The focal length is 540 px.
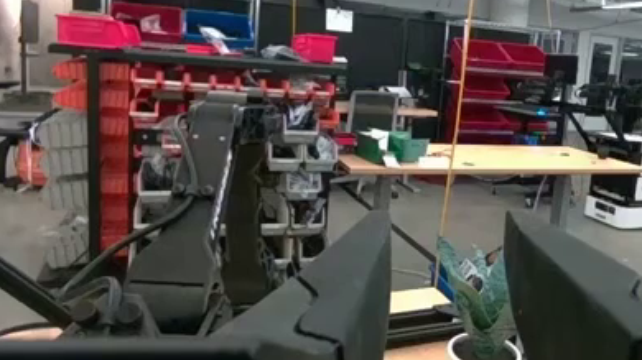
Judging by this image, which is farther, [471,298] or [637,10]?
[637,10]

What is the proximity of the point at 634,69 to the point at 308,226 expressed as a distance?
4.411 m

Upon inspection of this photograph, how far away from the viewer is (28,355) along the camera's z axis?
0.039 meters

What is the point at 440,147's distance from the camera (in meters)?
2.947

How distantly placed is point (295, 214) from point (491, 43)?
11.328ft

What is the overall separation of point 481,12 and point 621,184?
2373 millimetres

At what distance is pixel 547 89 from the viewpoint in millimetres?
4585

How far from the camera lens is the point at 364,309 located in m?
0.073

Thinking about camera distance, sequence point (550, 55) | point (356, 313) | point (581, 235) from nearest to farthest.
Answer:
point (356, 313), point (581, 235), point (550, 55)

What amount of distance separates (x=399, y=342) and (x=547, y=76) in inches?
178.10

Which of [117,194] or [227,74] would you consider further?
[117,194]

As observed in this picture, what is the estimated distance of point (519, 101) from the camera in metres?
4.798

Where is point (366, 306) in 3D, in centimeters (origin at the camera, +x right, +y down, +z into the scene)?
(0.6, 1.7, 7.4)

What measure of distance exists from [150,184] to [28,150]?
213.6cm

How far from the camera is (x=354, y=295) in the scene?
0.070 metres

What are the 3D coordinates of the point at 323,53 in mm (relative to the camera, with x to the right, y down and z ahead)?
(15, -574, 2392)

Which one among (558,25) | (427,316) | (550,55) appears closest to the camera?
(427,316)

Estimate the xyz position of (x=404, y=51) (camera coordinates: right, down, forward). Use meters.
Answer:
(0.831, -1.280, 5.173)

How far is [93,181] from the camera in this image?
102.32 inches

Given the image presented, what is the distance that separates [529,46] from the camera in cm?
494.1

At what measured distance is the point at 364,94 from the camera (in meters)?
4.534

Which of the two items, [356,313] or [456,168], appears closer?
[356,313]

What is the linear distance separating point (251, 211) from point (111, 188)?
2.127m
